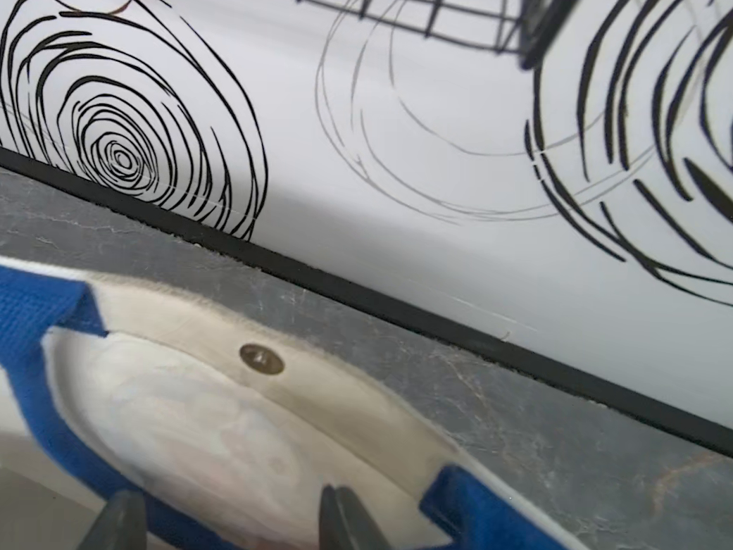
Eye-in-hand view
Looking at this photo, what's the depth of pixel column 356, row 21? Roughly is fine. around 297 millimetres
From the camera, how far is pixel column 396, row 546? Roughly is fine. around 158 millimetres
Depth to pixel column 637, row 323, please. Roughly is fine. around 429 millimetres
What's the additional depth of pixel column 452, row 247 compared with pixel column 253, row 415? Roughly is fine. around 251 millimetres
